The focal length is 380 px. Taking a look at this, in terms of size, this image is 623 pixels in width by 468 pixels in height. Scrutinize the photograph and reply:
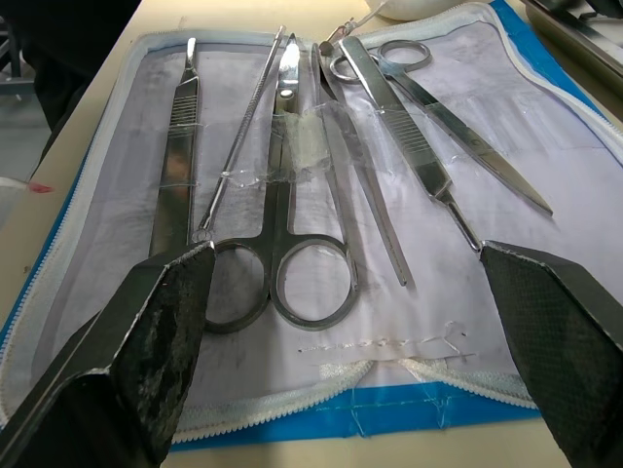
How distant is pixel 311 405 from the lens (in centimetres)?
8.1

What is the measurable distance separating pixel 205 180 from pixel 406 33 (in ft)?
0.39

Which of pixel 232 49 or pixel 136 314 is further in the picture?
pixel 232 49

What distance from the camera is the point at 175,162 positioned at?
0.12 metres

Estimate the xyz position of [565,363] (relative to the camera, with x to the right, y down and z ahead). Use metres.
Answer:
(0.044, 0.023, 0.065)

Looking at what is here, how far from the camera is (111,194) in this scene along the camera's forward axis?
0.371ft

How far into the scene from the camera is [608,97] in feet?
0.48

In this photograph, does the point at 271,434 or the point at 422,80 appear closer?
the point at 271,434

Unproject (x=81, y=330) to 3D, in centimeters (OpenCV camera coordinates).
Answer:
(-3.7, 1.6, 6.1)

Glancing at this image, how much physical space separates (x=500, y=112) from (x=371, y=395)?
0.358 ft

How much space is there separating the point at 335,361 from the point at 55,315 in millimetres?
66

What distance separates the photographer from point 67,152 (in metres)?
0.13

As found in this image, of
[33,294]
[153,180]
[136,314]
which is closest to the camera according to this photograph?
[136,314]

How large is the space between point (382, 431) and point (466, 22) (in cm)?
17.7

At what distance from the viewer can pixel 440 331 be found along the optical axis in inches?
3.54

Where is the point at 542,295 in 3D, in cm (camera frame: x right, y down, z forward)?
(4.4, 1.2, 7.3)

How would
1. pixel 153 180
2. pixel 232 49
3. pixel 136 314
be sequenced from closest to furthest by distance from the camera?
pixel 136 314 < pixel 153 180 < pixel 232 49

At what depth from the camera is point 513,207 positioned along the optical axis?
0.11m

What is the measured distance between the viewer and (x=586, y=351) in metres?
0.06

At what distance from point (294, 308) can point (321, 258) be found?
0.02 metres

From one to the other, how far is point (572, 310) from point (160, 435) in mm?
73

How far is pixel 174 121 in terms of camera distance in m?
0.14

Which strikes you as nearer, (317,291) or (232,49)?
(317,291)
